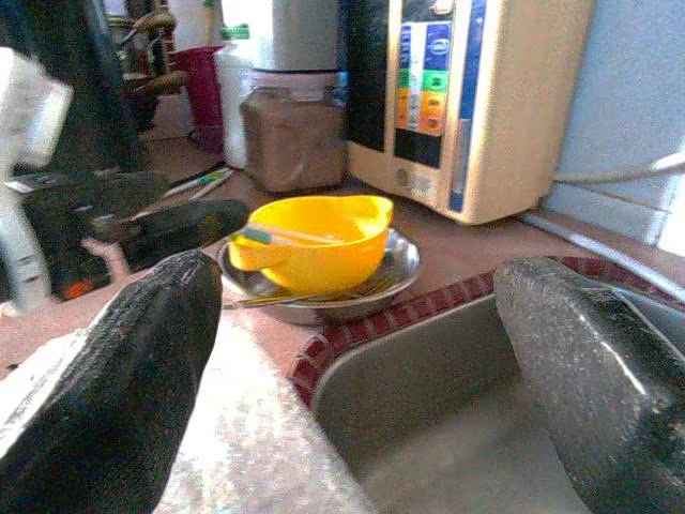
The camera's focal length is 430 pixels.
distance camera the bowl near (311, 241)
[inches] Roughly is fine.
12

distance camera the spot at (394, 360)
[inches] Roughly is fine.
13

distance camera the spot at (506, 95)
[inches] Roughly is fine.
15

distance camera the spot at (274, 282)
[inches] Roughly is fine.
12

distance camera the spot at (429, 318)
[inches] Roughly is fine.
13

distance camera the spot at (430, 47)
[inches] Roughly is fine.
16

